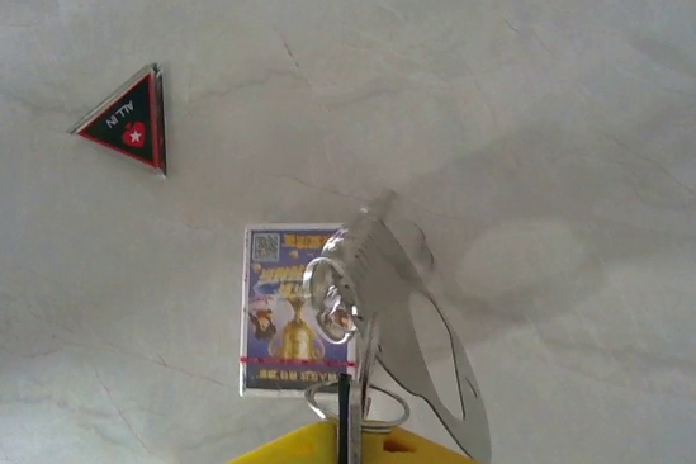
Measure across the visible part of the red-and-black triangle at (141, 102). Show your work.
Real size ≈ 5.7 cm
Endpoints: (119, 151), (158, 66)
Size in pixels = √((158 − 119)² + (151 − 66)²) = 94 px
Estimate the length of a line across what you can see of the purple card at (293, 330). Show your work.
Real size ≈ 8.3 cm
Endpoints: (292, 224), (294, 389)
Size in pixels = √((294 − 292)² + (389 − 224)²) = 165 px
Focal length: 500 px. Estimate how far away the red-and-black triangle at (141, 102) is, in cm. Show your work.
Depth = focal length × real size ÷ size in pixels = 500 × 5.7 ÷ 94 = 30.3 cm
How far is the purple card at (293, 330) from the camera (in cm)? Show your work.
Depth = focal length × real size ÷ size in pixels = 500 × 8.3 ÷ 165 = 25.2 cm
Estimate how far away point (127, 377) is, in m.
0.288
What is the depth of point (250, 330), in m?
0.256
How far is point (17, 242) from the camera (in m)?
0.310
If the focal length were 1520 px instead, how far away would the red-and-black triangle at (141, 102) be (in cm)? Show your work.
Depth = focal length × real size ÷ size in pixels = 1520 × 5.7 ÷ 94 = 92.2 cm
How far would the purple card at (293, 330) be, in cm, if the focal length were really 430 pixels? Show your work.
Depth = focal length × real size ÷ size in pixels = 430 × 8.3 ÷ 165 = 21.6 cm
